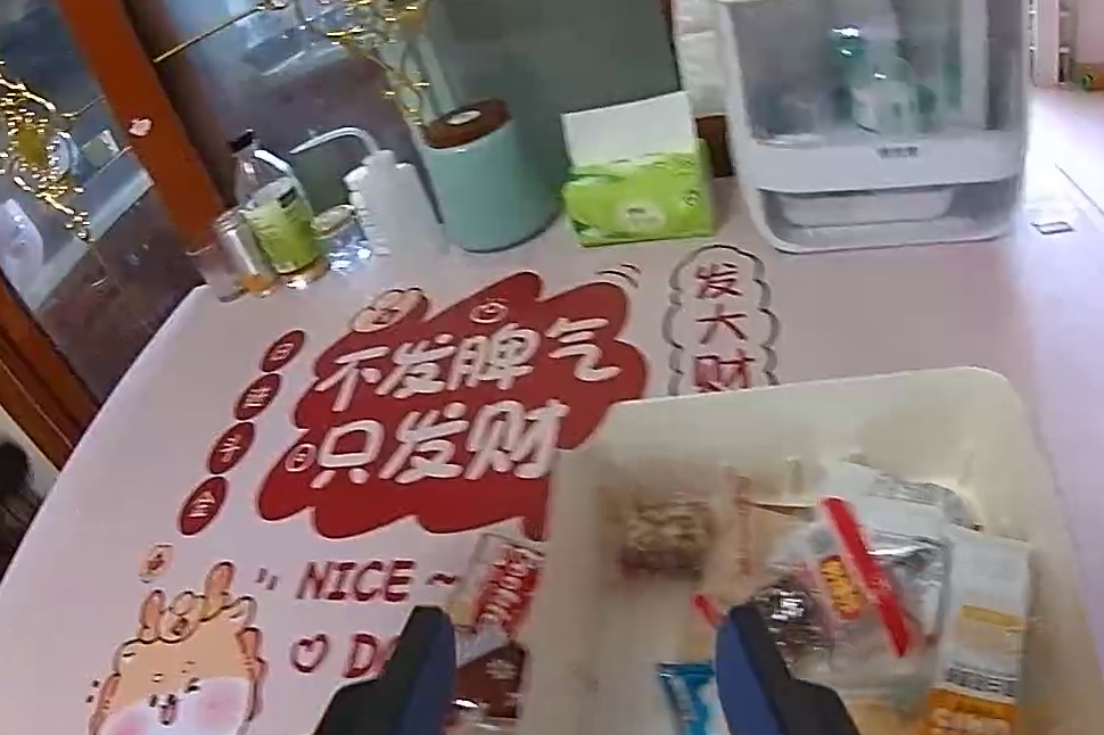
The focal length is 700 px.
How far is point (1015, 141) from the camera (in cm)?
43.9
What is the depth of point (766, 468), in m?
0.390
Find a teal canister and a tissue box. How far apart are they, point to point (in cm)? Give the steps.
Teal canister: at (496, 195), depth ≈ 64.9 cm
Tissue box: at (660, 195), depth ≈ 59.4 cm
Difference in the image plane ≈ 15.6 cm
Depth difference = 64.9 − 59.4 = 5.5 cm
Straight-line distance = √(difference in the image plane² + depth difference²) = √(15.6² + 5.5²) = 16.5 cm
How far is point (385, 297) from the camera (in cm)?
68.9
